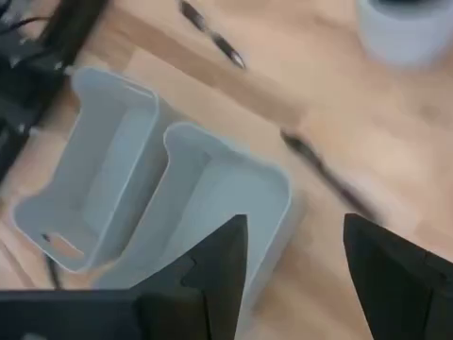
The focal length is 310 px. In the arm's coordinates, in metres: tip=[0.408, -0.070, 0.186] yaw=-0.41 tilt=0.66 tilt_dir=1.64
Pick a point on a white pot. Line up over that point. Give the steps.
White pot: pixel (407, 32)
Where the gripper would land: (346, 234)
Gap right in the picture: about 0.063 m
Gap up in the picture: about 0.165 m
Picture right, in the arm's axes = (cos(yaw), sin(yaw)) = (cos(-0.41), sin(-0.41)) = (0.917, -0.399)
Picture up, in the arm's axes = (-sin(yaw), cos(yaw)) = (0.399, 0.917)
Move = gap right * picture right + gap up * picture up = 0.063 * (0.917, -0.399) + 0.165 * (0.399, 0.917) = (0.124, 0.126) m
Target = tip + move = (0.408, -0.070) + (0.124, 0.126) = (0.532, 0.056) m
Length of the move = sqrt(0.124^2 + 0.126^2) = 0.177 m
Lined up before moving (within 0.02 m)? 0.177 >= 0.02, so no
